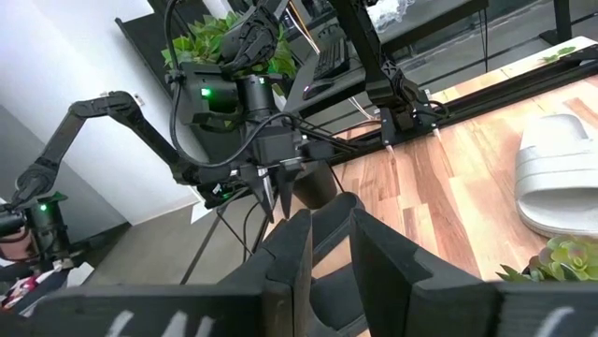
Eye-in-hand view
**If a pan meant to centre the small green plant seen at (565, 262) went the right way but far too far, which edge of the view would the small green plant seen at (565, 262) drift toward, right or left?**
left

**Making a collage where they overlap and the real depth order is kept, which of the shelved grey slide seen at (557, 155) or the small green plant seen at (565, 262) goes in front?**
the small green plant

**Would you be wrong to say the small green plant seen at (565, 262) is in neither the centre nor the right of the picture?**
yes

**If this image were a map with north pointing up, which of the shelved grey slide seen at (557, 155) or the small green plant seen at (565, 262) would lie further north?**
the shelved grey slide

